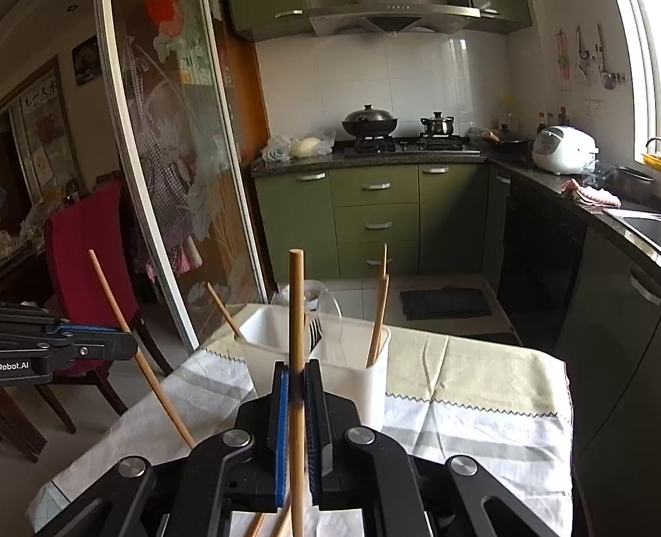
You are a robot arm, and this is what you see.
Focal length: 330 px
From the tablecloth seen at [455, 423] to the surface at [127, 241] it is 152 cm.
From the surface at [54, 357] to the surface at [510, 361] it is 53 cm.
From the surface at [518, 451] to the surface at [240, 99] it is 195 cm.
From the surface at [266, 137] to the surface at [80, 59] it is 183 cm.
